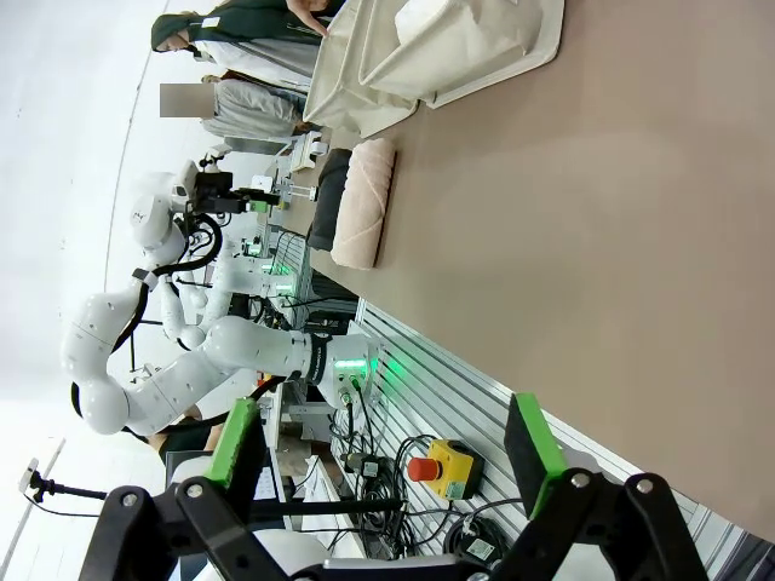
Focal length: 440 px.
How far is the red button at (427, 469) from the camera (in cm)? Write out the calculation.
Physical span ≈ 4.9 cm
Opposite edges: (407, 469), (440, 469)
Span in pixels = 440 − 407 = 33 px
Distance = focal length × physical span / span in pixels = 440 × 4.9 / 33 = 65.3 cm
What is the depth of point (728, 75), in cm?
20.3
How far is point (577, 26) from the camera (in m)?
0.338
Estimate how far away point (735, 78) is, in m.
0.198
